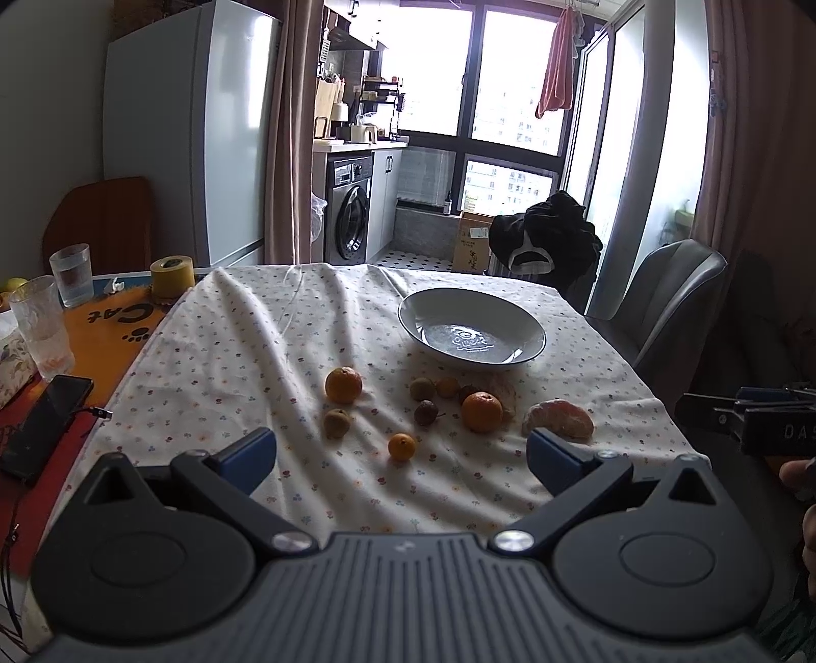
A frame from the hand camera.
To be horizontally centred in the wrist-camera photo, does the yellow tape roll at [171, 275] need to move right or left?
right
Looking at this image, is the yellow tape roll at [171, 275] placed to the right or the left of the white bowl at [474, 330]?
left
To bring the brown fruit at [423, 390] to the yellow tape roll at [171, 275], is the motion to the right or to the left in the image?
left
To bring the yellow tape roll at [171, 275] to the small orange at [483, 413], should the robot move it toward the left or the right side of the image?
right
